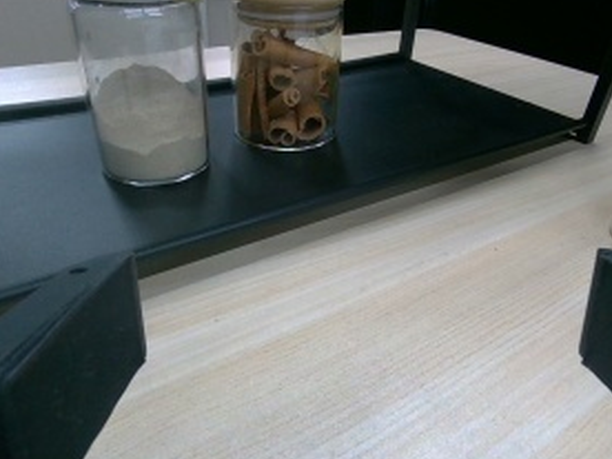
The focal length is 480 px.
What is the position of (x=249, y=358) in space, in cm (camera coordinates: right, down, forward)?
(-1.9, 4.3, 16.3)

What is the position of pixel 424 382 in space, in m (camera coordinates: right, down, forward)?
(0.039, 0.050, 0.155)

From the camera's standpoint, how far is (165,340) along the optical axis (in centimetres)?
16.9

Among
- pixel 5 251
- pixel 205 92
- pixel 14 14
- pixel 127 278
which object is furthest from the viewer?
pixel 14 14

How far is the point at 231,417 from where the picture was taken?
143mm

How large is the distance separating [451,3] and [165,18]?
88.5cm

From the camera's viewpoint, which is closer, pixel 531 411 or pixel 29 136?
pixel 531 411

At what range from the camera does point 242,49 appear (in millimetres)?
278

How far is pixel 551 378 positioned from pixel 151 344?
0.446ft

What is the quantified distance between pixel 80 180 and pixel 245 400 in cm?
15.9

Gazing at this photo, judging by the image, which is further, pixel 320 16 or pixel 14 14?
pixel 14 14

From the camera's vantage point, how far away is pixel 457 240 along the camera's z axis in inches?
8.93

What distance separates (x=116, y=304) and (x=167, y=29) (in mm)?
168

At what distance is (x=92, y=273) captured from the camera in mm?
78

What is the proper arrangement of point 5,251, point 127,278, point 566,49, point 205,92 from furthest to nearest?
point 566,49 → point 205,92 → point 5,251 → point 127,278

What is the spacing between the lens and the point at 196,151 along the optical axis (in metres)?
0.251

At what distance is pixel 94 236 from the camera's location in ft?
0.682

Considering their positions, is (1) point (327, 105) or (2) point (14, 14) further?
(2) point (14, 14)

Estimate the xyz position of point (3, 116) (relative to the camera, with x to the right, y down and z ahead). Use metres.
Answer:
(-0.191, -0.072, 0.310)

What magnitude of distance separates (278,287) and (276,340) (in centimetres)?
3.0

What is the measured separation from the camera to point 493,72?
50.7 cm

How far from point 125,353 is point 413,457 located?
90mm

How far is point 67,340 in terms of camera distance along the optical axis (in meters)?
0.067
